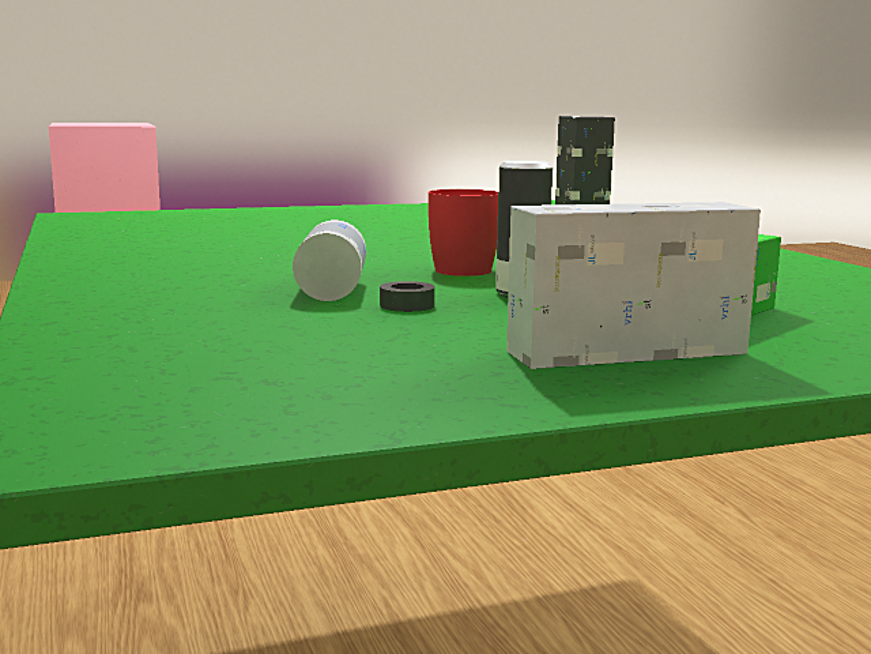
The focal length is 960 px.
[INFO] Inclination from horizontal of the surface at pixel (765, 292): 90 deg
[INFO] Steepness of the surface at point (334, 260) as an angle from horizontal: 90 deg
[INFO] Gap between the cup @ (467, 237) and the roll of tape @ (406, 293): 13.8cm
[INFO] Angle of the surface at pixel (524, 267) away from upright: 0 deg
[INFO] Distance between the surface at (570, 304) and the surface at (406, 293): 22.5cm
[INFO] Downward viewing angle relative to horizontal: 13 deg
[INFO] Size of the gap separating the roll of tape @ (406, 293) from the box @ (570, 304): 16.1cm
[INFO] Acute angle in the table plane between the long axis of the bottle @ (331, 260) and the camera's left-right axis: 89 deg
